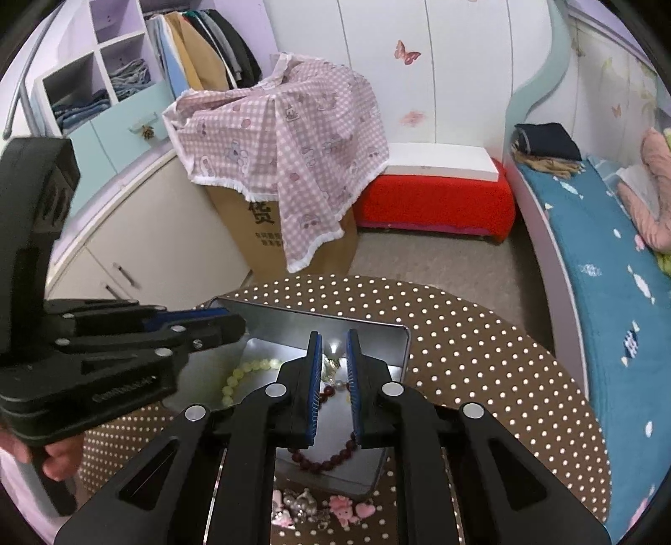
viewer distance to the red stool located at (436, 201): 1061 millimeters
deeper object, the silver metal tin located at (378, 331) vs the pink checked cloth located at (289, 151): The pink checked cloth
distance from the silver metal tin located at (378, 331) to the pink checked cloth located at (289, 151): 621 millimeters
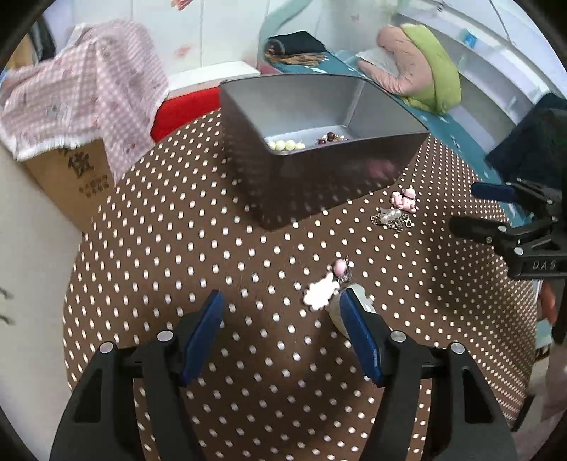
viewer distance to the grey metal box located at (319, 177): 121 millimeters
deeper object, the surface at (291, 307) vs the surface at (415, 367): The surface at (291, 307)
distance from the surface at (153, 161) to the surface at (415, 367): 234 millimeters
